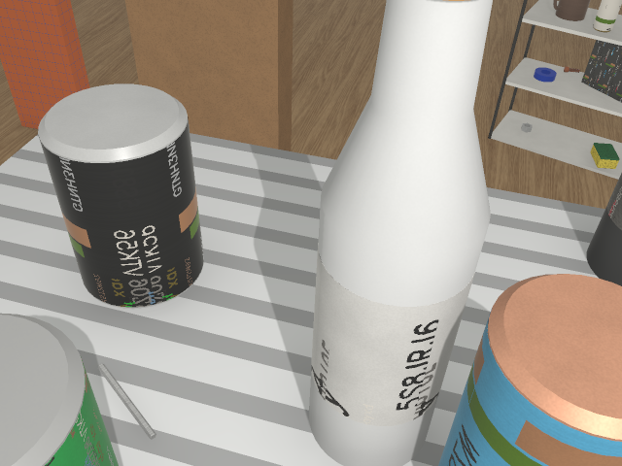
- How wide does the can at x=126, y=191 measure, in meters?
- The can at x=126, y=191: about 0.071 meters.
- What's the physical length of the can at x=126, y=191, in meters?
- I'd say 0.125 meters.
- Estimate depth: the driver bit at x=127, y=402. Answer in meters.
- 0.303 meters or so.
